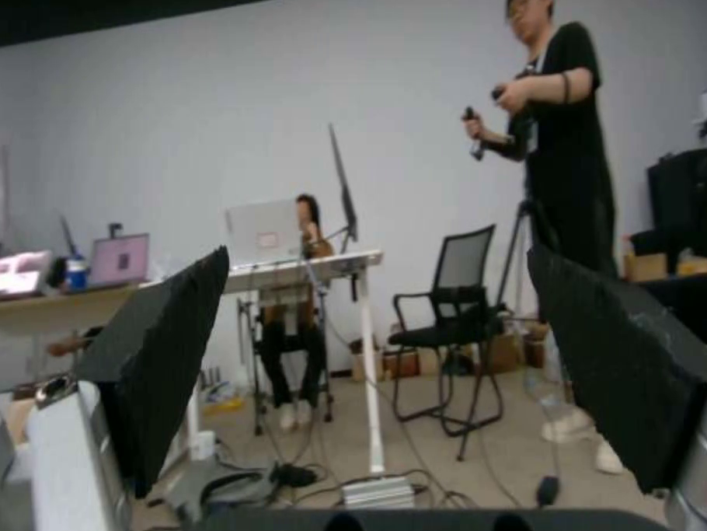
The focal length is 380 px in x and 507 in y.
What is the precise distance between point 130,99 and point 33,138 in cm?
119.1

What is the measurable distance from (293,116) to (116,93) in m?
2.02

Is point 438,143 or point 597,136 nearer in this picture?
point 597,136

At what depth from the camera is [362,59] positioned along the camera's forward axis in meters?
4.02

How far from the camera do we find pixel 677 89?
3868 mm

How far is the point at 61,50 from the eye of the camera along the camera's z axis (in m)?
4.24

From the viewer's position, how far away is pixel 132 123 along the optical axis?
4.16m

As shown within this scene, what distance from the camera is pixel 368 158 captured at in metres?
3.99

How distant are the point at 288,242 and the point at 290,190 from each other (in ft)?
7.29

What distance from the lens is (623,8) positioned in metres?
3.93

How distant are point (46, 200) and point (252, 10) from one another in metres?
2.82

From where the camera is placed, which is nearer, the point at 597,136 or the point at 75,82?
the point at 597,136

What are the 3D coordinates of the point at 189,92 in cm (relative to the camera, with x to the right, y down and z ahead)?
(-180.9, -142.4, 412.7)

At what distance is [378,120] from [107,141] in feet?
9.91

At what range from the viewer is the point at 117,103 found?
418.1 centimetres

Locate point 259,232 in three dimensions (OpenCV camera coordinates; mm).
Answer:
(-457, -123, 1845)

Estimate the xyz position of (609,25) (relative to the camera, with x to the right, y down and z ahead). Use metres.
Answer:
(2.649, -1.866, 3.931)

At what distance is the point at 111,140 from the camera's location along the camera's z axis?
4173 mm

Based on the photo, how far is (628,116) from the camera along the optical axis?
3.89 meters

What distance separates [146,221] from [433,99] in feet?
10.66
